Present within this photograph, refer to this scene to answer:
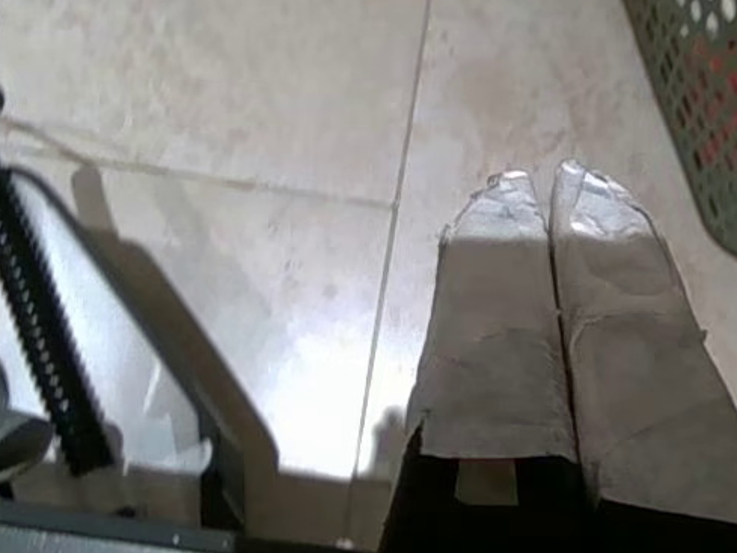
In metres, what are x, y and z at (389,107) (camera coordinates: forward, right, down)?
(0.742, 0.018, -0.130)

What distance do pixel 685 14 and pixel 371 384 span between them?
0.338 meters

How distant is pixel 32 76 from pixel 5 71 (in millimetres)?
21

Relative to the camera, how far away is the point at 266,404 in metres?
0.710

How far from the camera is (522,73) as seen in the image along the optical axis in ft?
2.448

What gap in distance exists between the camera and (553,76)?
2.446 ft

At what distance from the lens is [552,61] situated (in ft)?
2.452

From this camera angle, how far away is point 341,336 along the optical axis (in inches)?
28.18

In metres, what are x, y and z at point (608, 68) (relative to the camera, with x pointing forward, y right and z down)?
(0.746, 0.191, -0.165)

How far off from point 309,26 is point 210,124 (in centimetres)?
10.8

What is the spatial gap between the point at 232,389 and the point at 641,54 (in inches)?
16.04

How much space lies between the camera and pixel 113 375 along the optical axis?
1.577 ft

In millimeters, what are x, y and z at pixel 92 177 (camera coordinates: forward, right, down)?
(738, -201, -74)

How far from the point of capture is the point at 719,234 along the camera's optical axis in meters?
0.699

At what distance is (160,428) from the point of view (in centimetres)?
48.2

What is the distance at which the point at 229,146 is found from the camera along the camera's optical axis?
0.739 metres

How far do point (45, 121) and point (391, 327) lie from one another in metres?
0.300
